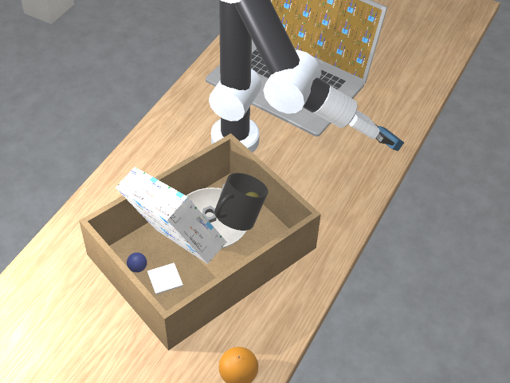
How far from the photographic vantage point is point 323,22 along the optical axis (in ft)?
6.743

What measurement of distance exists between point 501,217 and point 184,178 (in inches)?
55.24

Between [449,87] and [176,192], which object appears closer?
[176,192]

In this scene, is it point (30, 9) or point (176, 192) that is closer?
point (176, 192)

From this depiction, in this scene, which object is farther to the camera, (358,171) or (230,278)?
(358,171)

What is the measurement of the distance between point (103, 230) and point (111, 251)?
11.6 centimetres

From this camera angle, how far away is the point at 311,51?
6.946 ft

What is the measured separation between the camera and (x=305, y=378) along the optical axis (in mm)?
2314

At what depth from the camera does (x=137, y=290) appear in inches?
60.04

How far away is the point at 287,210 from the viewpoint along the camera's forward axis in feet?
5.673

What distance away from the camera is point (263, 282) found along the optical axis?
65.50 inches

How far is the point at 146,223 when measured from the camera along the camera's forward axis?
5.786 feet

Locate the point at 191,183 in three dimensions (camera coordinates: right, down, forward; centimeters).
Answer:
(-14.4, -1.7, 178.8)

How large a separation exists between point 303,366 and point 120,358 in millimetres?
906

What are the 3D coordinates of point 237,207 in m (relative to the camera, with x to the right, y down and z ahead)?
(-0.037, 0.034, 1.639)

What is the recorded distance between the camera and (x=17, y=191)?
2.747 meters

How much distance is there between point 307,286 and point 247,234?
184 mm

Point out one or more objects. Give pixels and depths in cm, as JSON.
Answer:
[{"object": "mug", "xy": [240, 204], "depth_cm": 163.4}, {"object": "tile", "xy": [165, 278], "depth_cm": 166.5}]
